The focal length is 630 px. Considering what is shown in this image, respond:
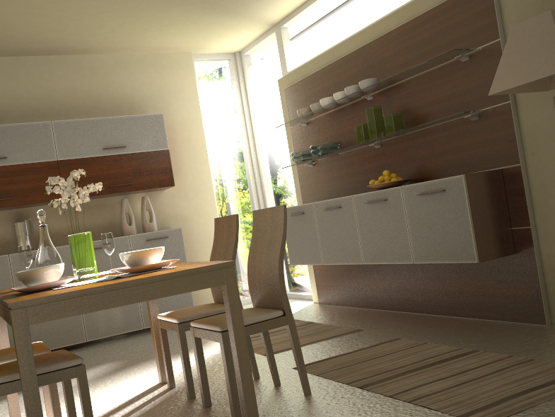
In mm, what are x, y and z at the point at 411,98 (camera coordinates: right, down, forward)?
(1024, -846, 4869)

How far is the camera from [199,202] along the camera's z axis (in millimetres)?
7113

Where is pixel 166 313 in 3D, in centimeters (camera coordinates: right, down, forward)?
(-69, 65, 385)

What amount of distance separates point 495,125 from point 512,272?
3.23 feet

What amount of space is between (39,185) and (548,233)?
14.7 ft

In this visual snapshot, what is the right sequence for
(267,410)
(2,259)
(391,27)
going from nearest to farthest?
(267,410)
(391,27)
(2,259)

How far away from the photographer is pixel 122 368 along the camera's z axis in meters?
4.76

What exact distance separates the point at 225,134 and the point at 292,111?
4.25 feet

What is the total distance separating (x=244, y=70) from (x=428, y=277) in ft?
12.2

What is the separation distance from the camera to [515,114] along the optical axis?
160 inches

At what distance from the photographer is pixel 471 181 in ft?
13.3

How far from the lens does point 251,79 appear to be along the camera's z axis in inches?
294

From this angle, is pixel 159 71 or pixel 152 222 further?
pixel 159 71

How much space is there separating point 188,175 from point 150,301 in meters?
3.17

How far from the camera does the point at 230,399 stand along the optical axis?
3.08m

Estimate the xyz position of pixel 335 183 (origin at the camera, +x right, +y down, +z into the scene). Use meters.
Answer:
(0.54, -0.23, 5.92)

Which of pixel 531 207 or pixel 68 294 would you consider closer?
pixel 68 294

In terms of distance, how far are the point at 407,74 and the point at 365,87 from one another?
445 mm

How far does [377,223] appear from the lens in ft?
16.0

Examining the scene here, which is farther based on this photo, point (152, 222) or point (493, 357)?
point (152, 222)

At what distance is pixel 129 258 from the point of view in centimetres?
307

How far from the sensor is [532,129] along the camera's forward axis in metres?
4.01

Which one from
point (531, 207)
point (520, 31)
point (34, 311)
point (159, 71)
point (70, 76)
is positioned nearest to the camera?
point (34, 311)
